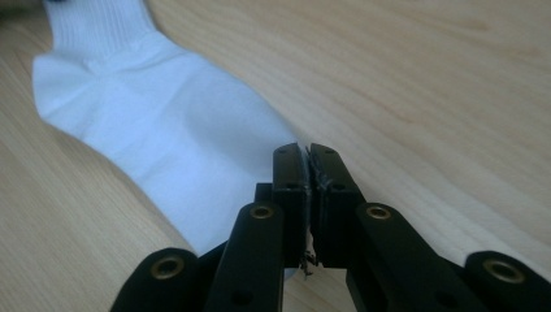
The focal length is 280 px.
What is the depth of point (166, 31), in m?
0.209
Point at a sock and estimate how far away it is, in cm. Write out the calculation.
Position in the image: (130, 94)
Opposite edges: (106, 155), (195, 53)
Size in pixels = sqrt((195 - 106)^2 + (155 - 53)^2) = 135 px
Physical size: about 8.8 cm
Depth = focal length * physical size / size in pixels = 280 * 8.8 / 135 = 18.3 cm
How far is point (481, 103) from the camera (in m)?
0.176
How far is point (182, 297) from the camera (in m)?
0.051
